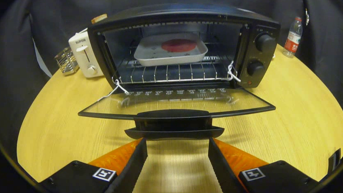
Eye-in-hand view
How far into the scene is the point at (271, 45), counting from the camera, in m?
Roughly 0.161 m.
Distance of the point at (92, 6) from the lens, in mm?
The point at (92, 6) sits about 428 mm away.
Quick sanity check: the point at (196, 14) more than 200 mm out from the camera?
Nope
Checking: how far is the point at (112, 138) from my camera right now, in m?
It's roughly 0.208 m from the lens.
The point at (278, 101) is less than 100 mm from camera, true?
Nope
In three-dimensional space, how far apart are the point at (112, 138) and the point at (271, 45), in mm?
That's roughly 336 mm.
